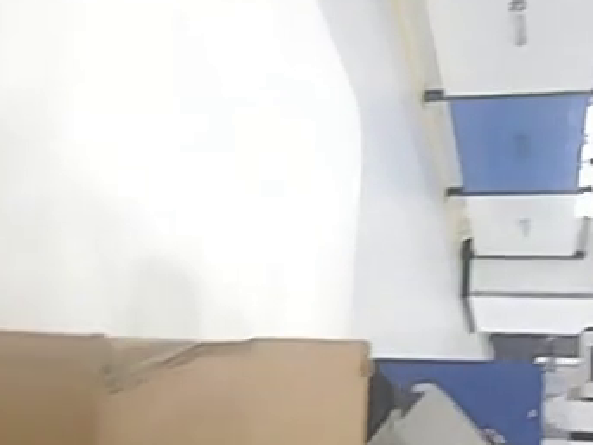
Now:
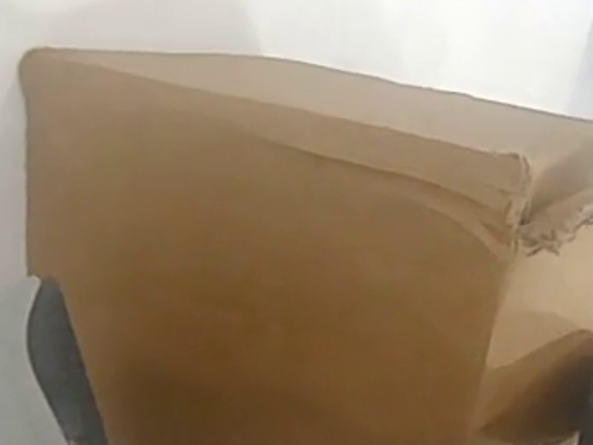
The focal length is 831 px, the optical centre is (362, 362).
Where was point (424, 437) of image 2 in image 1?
out of view
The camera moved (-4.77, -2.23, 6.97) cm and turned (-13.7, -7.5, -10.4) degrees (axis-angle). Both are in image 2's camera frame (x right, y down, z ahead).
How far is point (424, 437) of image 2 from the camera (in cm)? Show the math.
Same point in image 1: out of view, so can't triangulate
Estimated depth ≈ 11.0 cm
